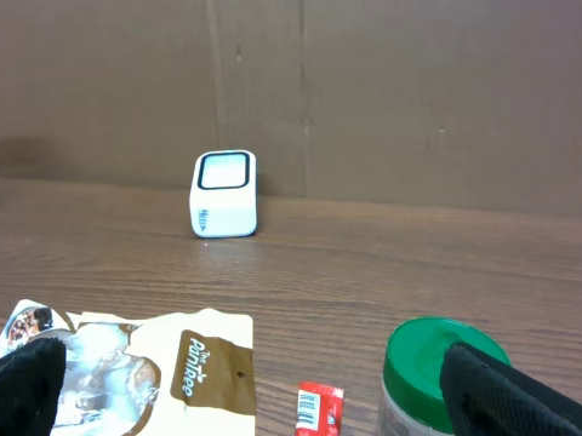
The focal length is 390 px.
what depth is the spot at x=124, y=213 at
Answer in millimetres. about 620 millimetres
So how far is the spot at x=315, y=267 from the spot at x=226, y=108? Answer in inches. about 12.5 inches
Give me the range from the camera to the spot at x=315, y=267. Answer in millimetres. about 469 millimetres
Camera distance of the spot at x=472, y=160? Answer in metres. about 0.567 metres
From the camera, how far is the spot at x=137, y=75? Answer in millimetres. about 652 millimetres
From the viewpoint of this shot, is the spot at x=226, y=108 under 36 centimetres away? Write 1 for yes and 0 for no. 0
